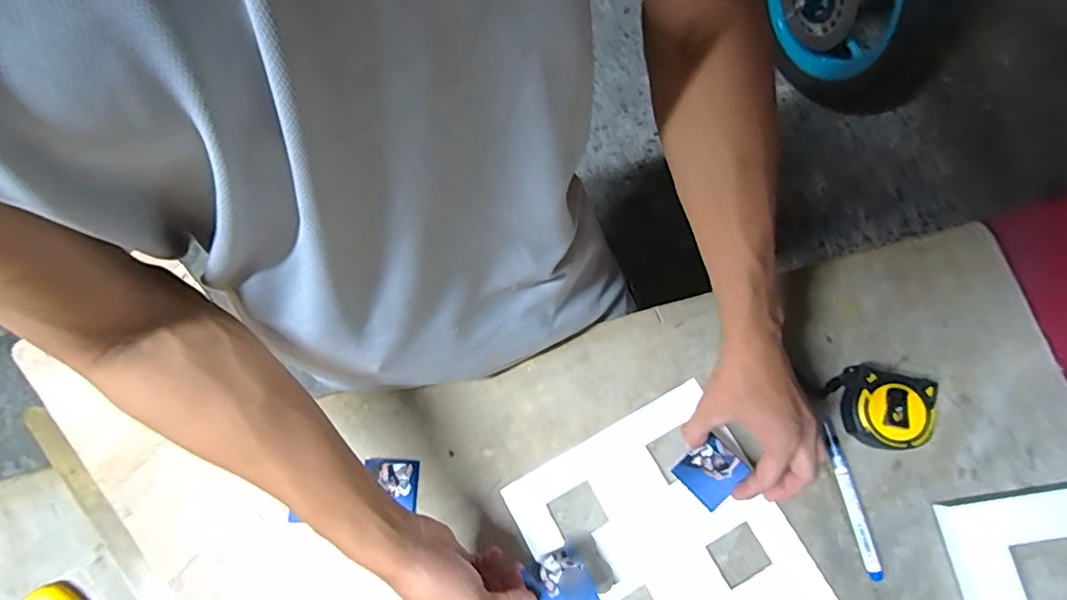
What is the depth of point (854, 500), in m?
0.479
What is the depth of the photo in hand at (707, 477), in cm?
46.0
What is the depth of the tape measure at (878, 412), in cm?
48.7
